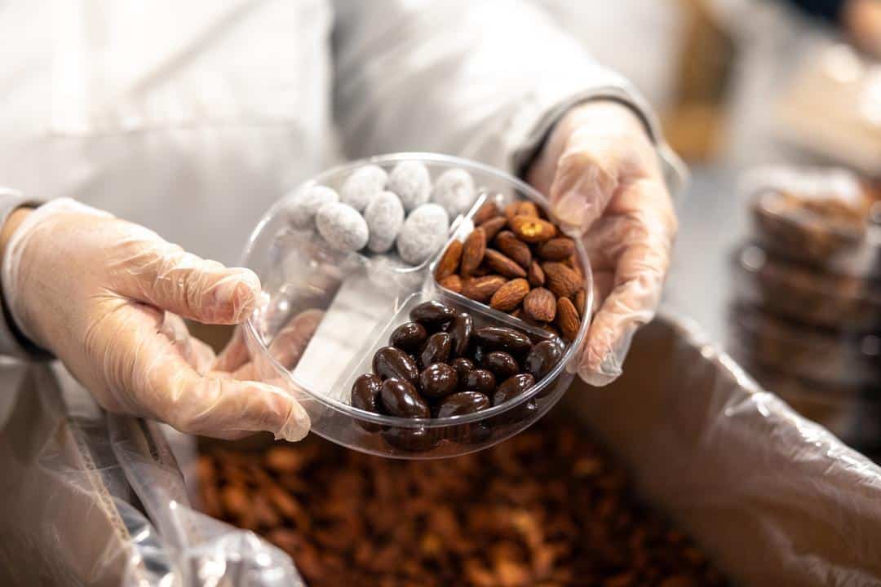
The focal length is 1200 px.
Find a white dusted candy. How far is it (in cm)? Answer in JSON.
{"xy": [422, 233], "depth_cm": 59.3}
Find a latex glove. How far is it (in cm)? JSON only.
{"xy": [610, 222], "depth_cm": 66.3}
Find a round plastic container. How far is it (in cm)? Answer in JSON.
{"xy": [374, 319], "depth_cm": 58.7}
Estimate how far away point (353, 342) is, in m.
0.58
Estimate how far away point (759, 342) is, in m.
0.88
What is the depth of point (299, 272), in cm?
61.4
